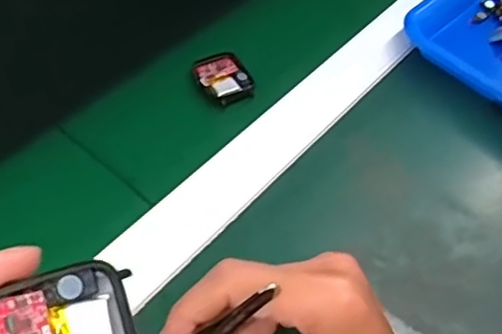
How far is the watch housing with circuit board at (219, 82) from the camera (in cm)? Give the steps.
Opposite edges: (199, 87), (246, 68)
Real span ≈ 3.7 cm
Span in the image = √((246 − 199)² + (87 − 68)²) = 51 px
Focal length ≈ 620 px
Distance = focal length × real span / span in the image = 620 × 3.7 / 51 = 45.0 cm
